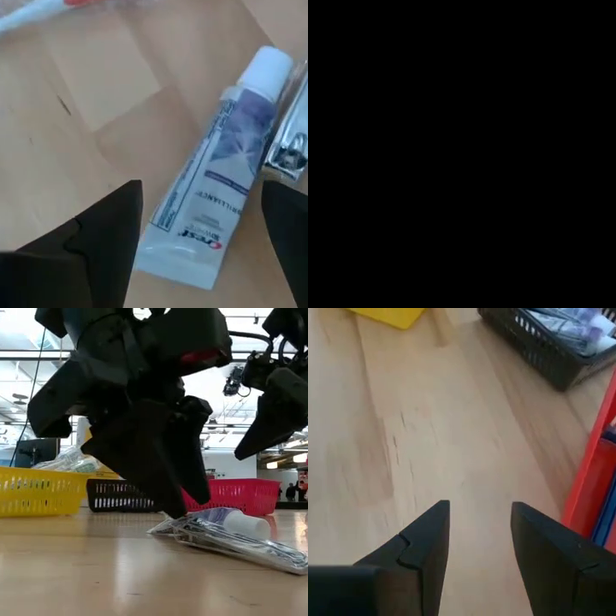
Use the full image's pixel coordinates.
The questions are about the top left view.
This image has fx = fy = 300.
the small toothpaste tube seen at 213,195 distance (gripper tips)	6 mm.
